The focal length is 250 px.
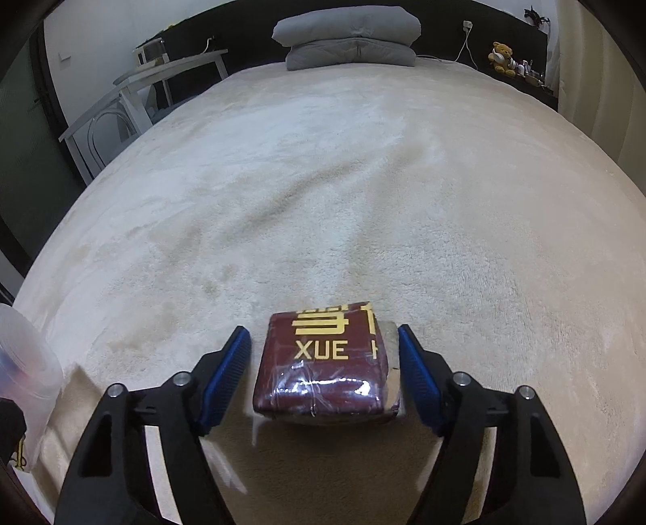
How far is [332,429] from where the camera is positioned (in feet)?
0.29

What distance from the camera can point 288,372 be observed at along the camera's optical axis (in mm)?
82

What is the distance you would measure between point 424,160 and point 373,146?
0.168 ft

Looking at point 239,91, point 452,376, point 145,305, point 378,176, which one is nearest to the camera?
point 452,376

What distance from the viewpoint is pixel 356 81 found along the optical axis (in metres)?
0.48

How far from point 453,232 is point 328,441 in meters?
0.14

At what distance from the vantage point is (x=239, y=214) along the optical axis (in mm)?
167

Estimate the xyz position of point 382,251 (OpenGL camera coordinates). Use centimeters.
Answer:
(3.6, 0.9, -13.9)

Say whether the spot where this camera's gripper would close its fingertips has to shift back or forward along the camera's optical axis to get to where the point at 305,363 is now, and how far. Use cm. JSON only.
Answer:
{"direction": "back", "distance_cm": 4.5}

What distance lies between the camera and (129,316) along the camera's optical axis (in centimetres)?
12.9

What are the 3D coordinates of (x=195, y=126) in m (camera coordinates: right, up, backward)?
(-0.261, 0.298, -0.411)

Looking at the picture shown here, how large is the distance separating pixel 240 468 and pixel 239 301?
0.09m

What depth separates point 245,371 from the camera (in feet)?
0.36

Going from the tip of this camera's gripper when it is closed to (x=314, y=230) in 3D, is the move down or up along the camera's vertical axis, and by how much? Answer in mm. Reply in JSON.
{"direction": "up", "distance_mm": 60}

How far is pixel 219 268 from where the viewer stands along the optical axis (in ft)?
0.48

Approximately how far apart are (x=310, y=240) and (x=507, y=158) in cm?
24.7

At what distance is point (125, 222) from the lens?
20.8 centimetres

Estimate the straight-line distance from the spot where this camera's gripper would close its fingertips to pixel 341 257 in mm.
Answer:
45

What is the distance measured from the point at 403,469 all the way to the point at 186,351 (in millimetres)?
122

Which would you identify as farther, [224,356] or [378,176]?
[378,176]

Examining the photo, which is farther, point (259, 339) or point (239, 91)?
point (239, 91)

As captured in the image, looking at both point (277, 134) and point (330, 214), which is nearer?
point (330, 214)

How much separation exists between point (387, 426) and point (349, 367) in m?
0.04

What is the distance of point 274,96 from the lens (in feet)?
1.52

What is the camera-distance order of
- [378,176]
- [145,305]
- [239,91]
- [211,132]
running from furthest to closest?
1. [239,91]
2. [211,132]
3. [378,176]
4. [145,305]

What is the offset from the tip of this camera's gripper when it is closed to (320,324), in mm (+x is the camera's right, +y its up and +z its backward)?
(-1, 14, 32)

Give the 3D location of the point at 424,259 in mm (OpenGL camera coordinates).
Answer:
(60, 5, -132)
